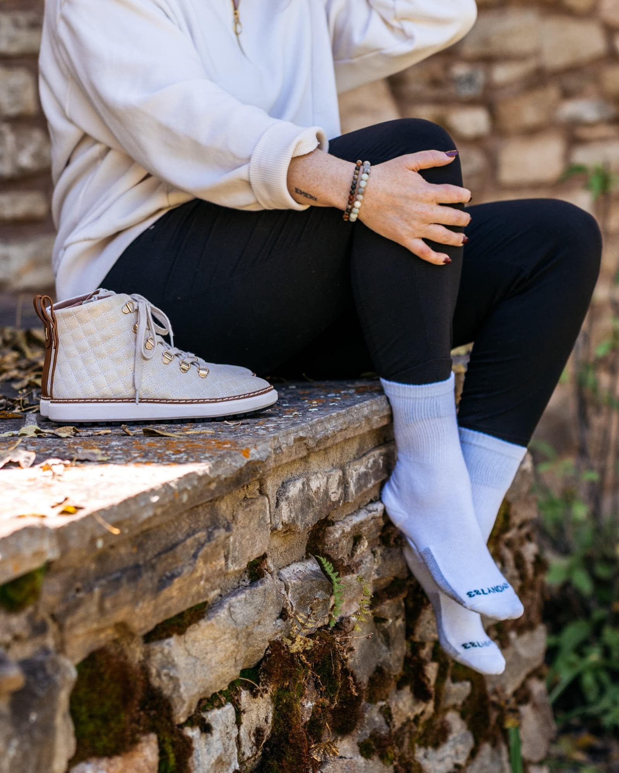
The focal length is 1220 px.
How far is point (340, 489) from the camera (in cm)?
145.8
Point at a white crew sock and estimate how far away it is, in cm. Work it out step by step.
Position in the image: (441, 499)
Endpoints: (404, 385), (480, 612)
Size in pixels = √((480 - 404)² + (612 - 385)²) = 239 px
Physical size ≈ 28.8 cm
Depth = focal length · physical size / size in pixels = 1220 · 28.8 / 239 = 147.0 cm
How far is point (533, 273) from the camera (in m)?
1.544
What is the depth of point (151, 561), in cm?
115.0
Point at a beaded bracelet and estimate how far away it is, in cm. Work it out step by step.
Position in the image: (354, 191)
Endpoints: (350, 222), (364, 161)
Size in pixels = √((364 - 350)² + (222 - 161)²) = 63 px
Physical size ≈ 7.1 cm
Depth = focal length · physical size / size in pixels = 1220 · 7.1 / 63 = 137.5 cm
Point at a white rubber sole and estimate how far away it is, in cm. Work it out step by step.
Position in the image: (155, 409)
Endpoints: (41, 413), (275, 400)
Size in pixels = √((275 - 41)² + (413 - 400)²) = 234 px
Physical size ≈ 25.9 cm
Depth = focal length · physical size / size in pixels = 1220 · 25.9 / 234 = 135.0 cm
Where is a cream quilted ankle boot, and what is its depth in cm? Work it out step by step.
Position in the image: (131, 367)
Endpoints: (45, 342), (271, 404)
Size in pixels = √((271 - 45)² + (404 - 342)²) = 234 px
Physical size ≈ 25.6 cm
Depth = focal length · physical size / size in pixels = 1220 · 25.6 / 234 = 133.5 cm
